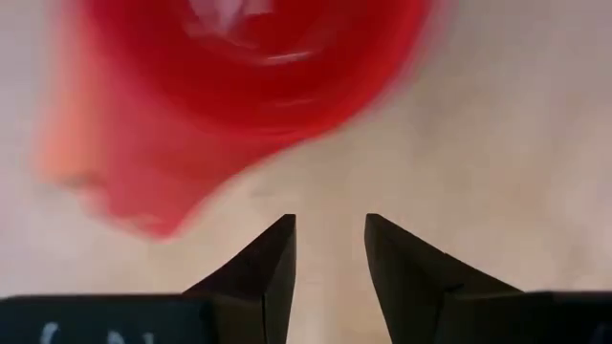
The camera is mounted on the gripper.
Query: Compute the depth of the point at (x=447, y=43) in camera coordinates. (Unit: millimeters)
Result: The point at (x=447, y=43) is at a depth of 121 millimeters.
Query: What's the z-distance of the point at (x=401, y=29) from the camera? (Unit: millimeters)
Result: The z-distance from the camera to the point at (x=401, y=29) is 119 millimeters.
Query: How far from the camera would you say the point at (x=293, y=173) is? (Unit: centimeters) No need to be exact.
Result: The z-distance from the camera to the point at (x=293, y=173) is 16 centimeters.
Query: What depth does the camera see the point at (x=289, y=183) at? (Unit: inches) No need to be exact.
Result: In this image, the depth of the point at (x=289, y=183) is roughly 6 inches.
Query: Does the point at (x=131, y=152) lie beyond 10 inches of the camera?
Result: no
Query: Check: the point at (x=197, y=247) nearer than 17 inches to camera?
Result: yes
